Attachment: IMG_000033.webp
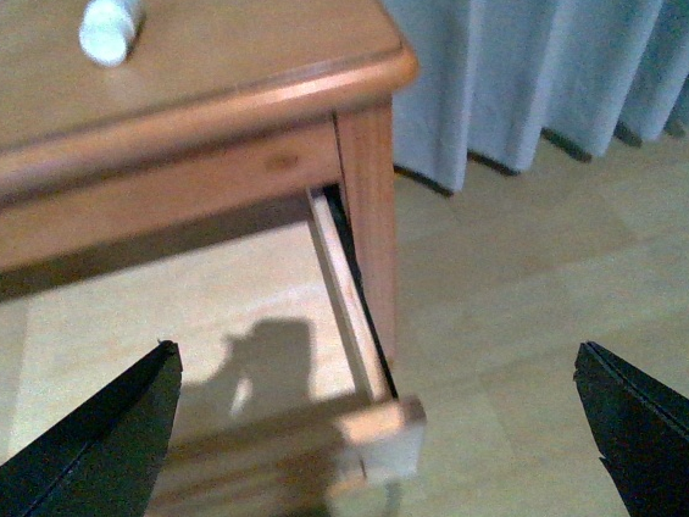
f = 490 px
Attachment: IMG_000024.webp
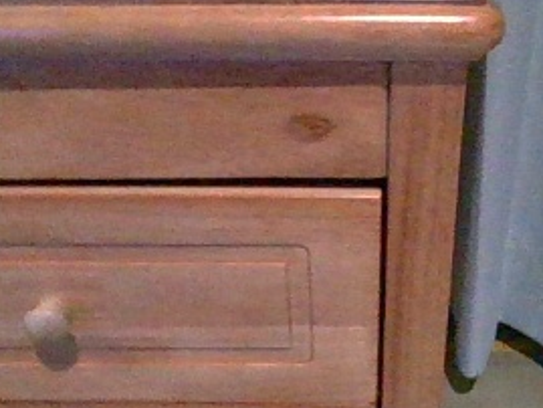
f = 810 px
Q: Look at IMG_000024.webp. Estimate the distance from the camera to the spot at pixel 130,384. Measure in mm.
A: 500
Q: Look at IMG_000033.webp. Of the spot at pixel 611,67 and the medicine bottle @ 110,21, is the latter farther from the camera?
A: No.
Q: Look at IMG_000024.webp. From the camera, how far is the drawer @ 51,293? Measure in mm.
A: 472
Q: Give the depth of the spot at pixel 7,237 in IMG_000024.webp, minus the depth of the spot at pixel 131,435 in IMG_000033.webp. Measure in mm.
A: 378
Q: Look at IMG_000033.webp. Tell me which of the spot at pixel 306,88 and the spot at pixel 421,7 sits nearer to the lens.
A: spot at pixel 306,88
